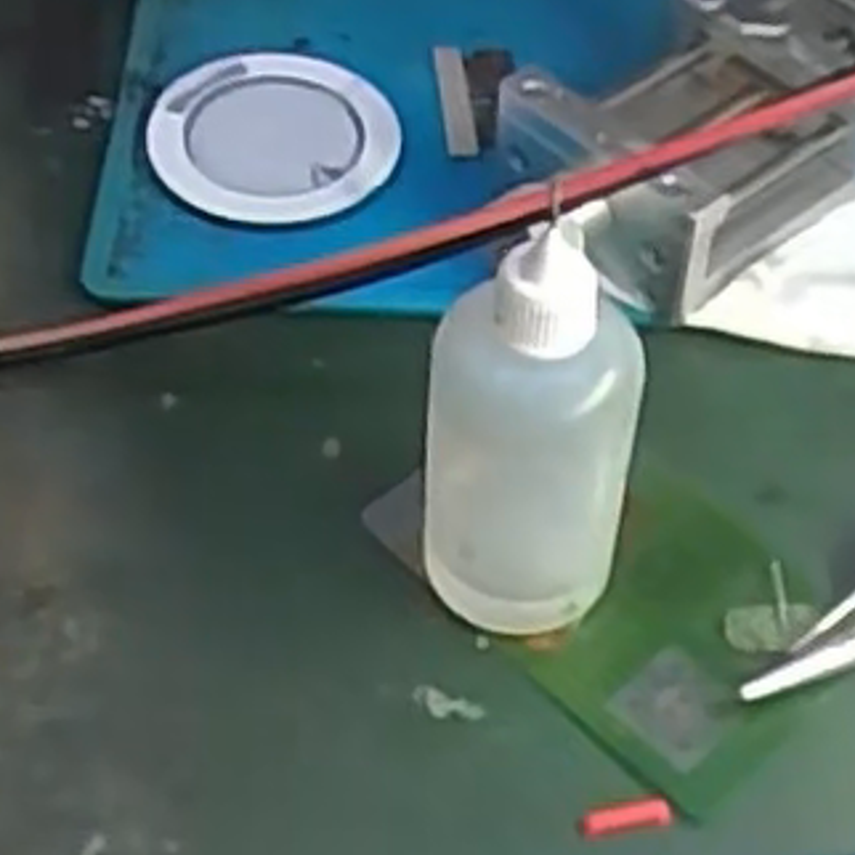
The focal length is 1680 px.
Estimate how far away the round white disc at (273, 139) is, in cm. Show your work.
Endpoints: (144, 139), (402, 139)
True size ≈ 6.0 cm
Size in the image = 402 - 144 = 258 px
Depth = focal length · true size / size in the image = 1680 · 6.0 / 258 = 39.1 cm
